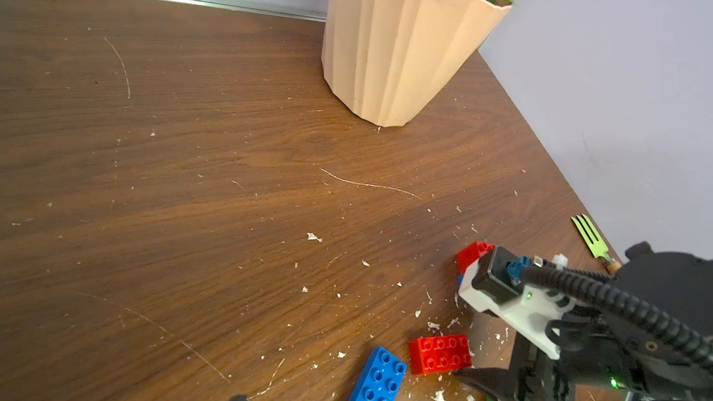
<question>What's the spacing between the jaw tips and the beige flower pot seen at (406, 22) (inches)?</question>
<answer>12.2 in</answer>
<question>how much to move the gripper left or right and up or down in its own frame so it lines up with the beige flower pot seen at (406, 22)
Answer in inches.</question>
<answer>0.7 in to the right and 5.3 in up</answer>
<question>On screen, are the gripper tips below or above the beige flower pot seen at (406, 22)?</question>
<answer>below</answer>
